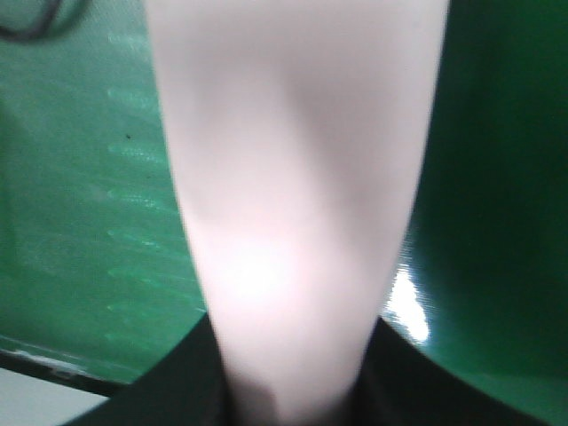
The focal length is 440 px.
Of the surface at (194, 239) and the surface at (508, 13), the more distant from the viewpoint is the surface at (508, 13).
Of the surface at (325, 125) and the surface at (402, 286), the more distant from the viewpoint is the surface at (402, 286).
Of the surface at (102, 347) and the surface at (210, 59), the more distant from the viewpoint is the surface at (102, 347).
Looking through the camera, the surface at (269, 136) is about 69 mm away.
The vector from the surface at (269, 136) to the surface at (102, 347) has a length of 186 mm.
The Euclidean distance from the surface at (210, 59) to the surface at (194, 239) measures 32 mm.
